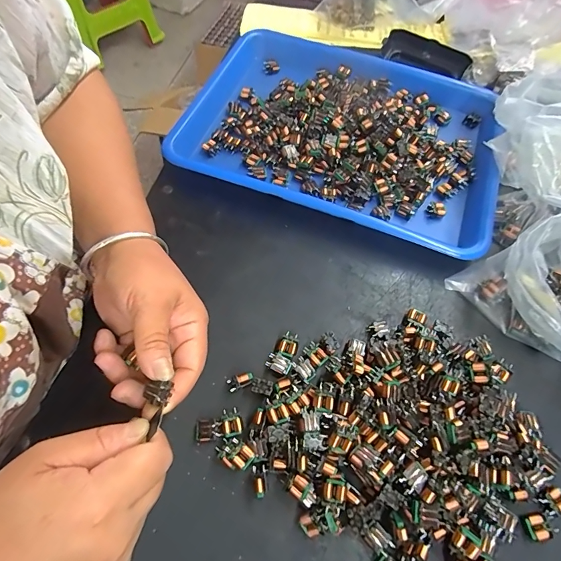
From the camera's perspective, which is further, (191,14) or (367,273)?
(191,14)

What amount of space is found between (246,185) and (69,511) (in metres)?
0.30

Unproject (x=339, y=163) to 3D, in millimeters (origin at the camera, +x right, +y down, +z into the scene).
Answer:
(61, -121, 387)

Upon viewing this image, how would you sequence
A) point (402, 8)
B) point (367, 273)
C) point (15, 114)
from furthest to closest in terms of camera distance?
point (402, 8)
point (367, 273)
point (15, 114)

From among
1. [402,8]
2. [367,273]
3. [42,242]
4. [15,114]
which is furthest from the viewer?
[402,8]

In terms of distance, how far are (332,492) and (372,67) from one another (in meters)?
0.46

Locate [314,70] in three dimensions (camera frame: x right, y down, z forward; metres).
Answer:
(0.043, -0.260, 0.464)

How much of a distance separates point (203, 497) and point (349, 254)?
0.778 feet

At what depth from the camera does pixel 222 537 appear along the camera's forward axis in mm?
256

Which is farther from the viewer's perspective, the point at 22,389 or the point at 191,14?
the point at 191,14

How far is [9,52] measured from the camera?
8.51 inches

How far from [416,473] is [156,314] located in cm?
19.6

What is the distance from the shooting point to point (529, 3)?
41.4 centimetres

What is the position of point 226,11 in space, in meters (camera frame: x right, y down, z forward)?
(-0.157, -0.786, 1.094)

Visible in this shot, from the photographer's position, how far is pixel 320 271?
35.3 cm

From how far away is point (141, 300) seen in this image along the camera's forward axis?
237mm

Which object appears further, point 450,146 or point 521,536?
point 450,146

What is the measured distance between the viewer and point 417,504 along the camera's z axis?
0.791 ft

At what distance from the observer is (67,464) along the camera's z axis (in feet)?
0.63

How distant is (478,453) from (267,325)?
7.05 inches

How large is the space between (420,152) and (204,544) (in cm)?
39.7

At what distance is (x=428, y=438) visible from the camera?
258 millimetres

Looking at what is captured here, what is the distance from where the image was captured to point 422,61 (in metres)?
0.48
